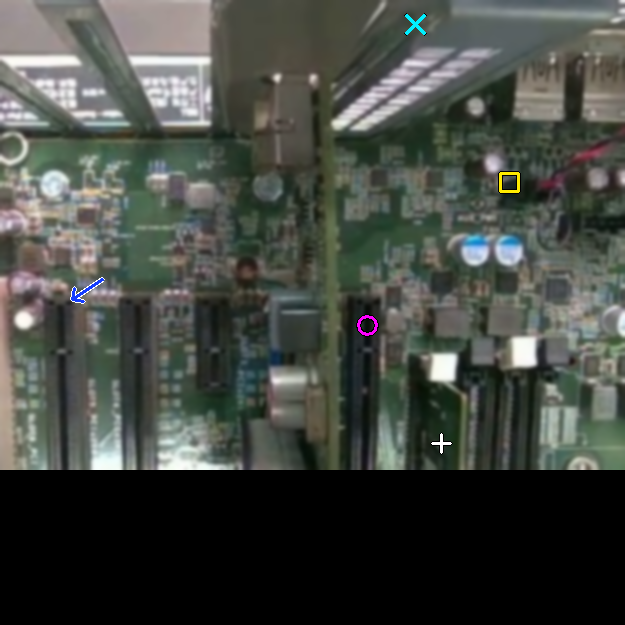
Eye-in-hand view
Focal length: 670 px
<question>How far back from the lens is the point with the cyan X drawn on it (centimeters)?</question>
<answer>8.8 cm.</answer>
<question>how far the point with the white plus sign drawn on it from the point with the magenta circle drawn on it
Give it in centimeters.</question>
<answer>3.6 cm.</answer>
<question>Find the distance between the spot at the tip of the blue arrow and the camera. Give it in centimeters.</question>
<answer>17.5 cm.</answer>
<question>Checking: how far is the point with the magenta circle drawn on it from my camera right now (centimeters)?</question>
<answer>18.3 cm.</answer>
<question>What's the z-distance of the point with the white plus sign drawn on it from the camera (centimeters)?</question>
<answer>17.2 cm.</answer>
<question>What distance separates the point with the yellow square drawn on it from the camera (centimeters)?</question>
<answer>19.4 cm.</answer>
